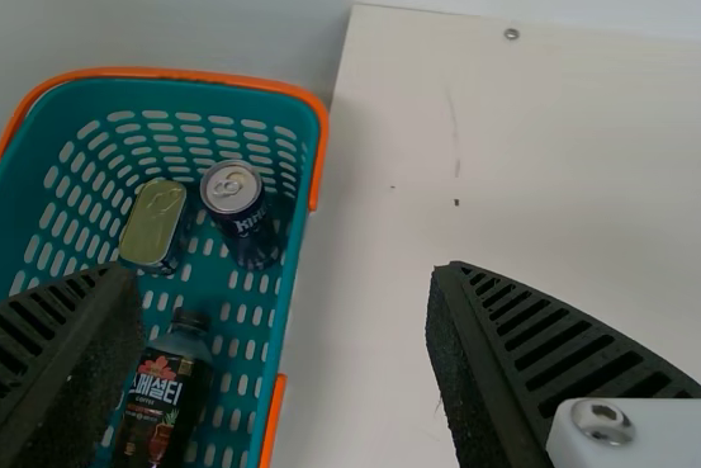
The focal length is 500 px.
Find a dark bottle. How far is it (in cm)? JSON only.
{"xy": [166, 402], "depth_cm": 45.2}
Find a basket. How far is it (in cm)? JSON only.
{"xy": [274, 364], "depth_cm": 32.7}
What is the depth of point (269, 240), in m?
0.516
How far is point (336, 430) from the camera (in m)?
0.370
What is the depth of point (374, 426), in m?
0.370
